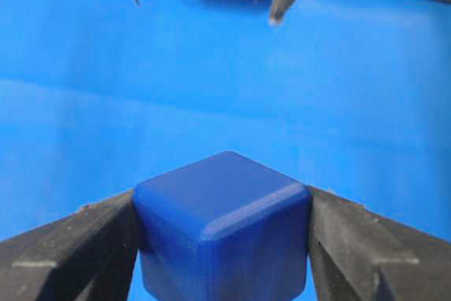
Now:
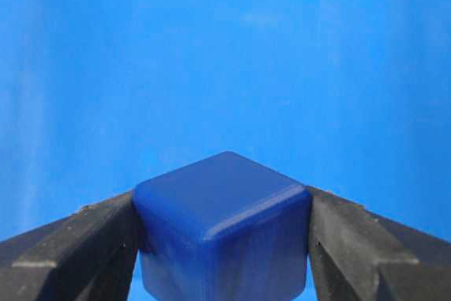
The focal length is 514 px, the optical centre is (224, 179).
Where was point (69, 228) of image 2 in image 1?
on the gripper
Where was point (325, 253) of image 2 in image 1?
on the gripper
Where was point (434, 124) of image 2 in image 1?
hidden
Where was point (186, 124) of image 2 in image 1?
hidden
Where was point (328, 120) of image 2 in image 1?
hidden
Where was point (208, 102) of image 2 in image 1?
hidden
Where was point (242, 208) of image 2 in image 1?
moved
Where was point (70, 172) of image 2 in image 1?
hidden
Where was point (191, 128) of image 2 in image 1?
hidden
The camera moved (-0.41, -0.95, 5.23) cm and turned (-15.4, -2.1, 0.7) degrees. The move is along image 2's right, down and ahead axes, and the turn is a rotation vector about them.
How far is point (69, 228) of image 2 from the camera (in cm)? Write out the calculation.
Same point in image 1: it moves with the camera, so can't triangulate
Depth by eye: about 11.0 cm
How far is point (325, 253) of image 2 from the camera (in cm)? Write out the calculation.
Same point in image 1: it moves with the camera, so can't triangulate
Depth by eye: about 12.8 cm
